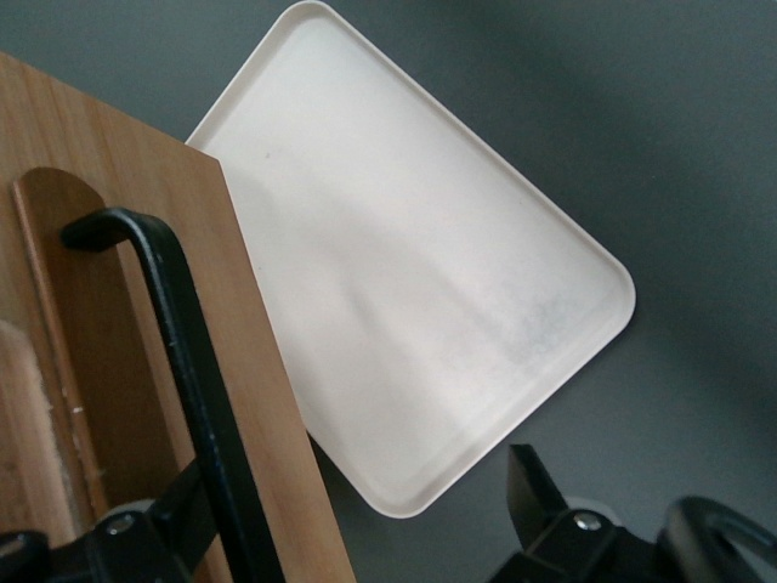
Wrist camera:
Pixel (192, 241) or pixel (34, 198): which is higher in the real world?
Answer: Pixel (34, 198)
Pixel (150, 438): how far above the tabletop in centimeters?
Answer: 24.8 centimeters
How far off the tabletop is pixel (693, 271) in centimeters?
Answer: 0.0 centimeters
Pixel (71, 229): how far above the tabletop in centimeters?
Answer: 25.5 centimeters
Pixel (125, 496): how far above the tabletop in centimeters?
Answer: 26.2 centimeters
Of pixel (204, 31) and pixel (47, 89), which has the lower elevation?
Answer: Pixel (204, 31)
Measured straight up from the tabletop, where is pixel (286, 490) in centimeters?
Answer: 19.0 centimeters
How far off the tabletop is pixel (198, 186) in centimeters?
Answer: 17.4 centimeters
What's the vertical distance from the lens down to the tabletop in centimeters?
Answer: 36.7 centimeters
